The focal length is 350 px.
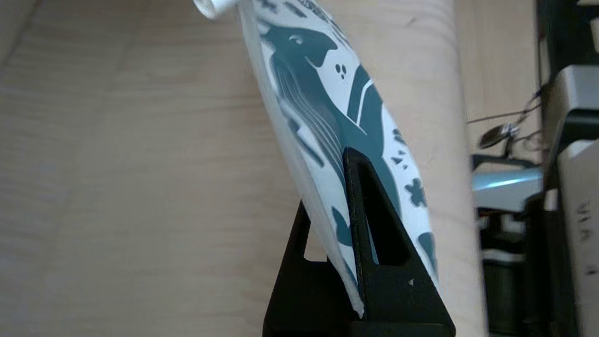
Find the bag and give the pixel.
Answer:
[331, 106]

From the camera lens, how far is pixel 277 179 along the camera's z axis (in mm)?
221

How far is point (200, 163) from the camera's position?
23.3 cm

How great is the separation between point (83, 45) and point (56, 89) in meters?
0.04

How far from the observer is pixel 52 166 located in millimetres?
246

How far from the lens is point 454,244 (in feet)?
0.64

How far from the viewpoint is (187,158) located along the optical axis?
0.24 m

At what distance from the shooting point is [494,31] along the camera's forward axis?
47.68 inches

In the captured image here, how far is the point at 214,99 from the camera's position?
254mm

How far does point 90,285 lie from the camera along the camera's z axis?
20.8 cm

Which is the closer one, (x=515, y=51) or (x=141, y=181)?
(x=141, y=181)

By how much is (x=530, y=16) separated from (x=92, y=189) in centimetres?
151.2

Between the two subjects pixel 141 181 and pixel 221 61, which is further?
pixel 221 61

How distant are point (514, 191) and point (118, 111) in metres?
0.70

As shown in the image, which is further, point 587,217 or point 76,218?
point 587,217

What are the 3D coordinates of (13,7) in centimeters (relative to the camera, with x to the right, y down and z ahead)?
(-24.1, -13.6, 29.6)

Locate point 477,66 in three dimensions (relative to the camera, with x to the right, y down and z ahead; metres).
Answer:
(0.617, -0.355, 1.162)

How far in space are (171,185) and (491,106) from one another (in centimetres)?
114.7
